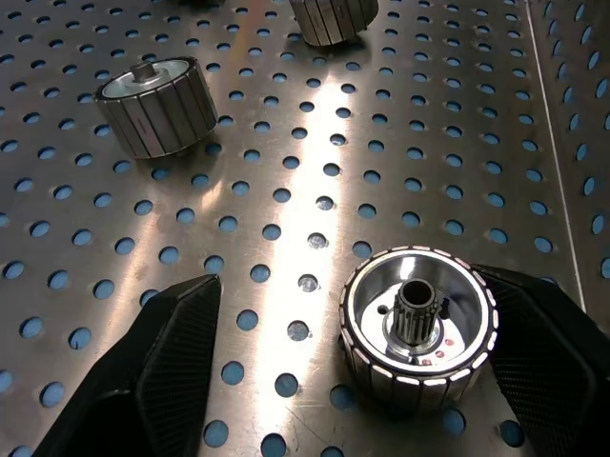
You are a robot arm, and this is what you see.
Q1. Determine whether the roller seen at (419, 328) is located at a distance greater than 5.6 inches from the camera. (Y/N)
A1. N

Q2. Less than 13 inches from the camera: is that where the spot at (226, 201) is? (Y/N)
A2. Y

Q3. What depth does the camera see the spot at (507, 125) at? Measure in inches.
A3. 6.3 inches

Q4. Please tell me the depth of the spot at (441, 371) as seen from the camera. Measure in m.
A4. 0.081 metres

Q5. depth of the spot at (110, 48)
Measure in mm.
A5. 197 millimetres

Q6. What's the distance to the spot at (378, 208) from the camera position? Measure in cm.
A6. 13.6 centimetres

